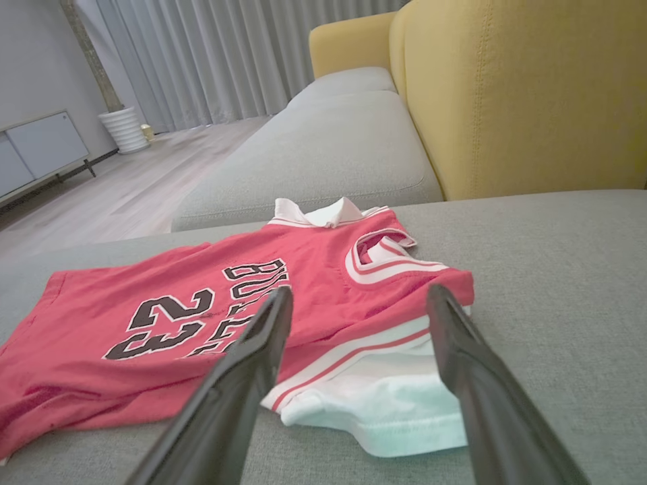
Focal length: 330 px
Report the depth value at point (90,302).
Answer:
Depth: 35 centimeters.
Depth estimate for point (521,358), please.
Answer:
Somewhere near 21 centimeters.
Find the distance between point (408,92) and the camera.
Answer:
It's about 130 centimeters away.
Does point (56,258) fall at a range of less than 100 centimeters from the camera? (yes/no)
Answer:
yes
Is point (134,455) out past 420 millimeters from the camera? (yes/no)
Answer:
no
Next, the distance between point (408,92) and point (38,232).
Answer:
203 centimeters or so.
